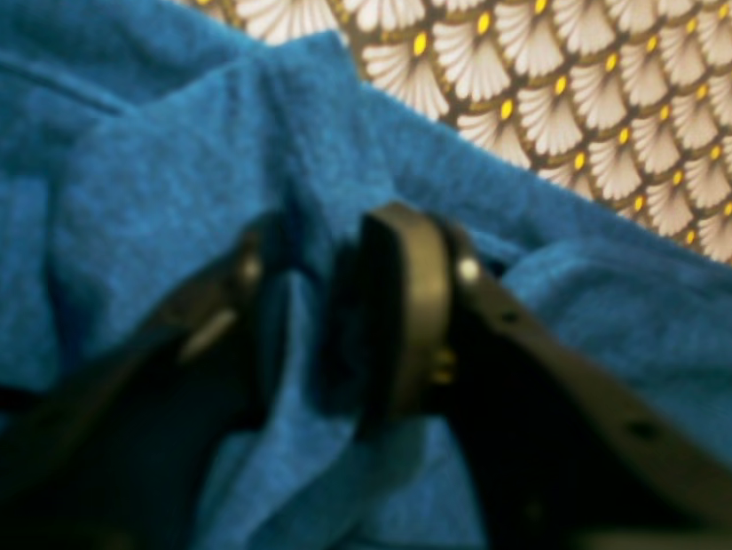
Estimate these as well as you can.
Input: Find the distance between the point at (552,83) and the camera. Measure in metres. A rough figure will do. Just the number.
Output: 0.17
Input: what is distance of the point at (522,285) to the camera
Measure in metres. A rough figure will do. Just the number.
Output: 0.14
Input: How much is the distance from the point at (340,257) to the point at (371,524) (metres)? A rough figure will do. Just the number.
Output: 0.06
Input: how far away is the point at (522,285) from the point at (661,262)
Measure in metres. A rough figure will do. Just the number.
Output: 0.08
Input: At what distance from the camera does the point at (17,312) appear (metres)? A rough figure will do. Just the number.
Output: 0.08
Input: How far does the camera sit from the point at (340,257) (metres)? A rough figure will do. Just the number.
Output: 0.10
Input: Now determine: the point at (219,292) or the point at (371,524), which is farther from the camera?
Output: point at (371,524)
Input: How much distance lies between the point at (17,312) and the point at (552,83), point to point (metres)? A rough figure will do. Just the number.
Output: 0.17
